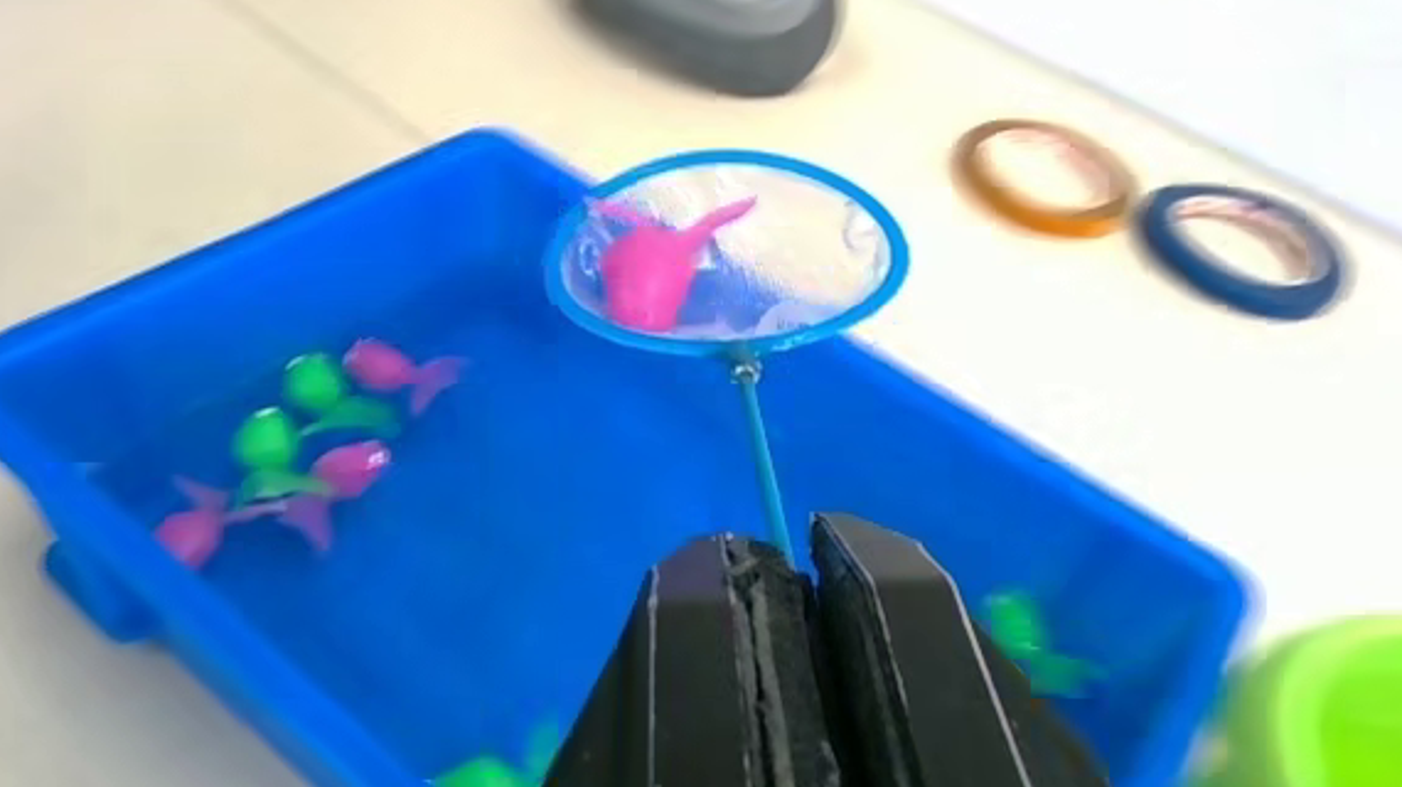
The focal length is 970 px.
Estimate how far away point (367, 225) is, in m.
0.31
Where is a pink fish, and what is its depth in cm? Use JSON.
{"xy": [375, 365], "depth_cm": 31.7}
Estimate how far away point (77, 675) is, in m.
0.26
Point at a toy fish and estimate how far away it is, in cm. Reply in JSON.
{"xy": [352, 466], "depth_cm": 29.6}
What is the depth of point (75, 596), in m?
0.27
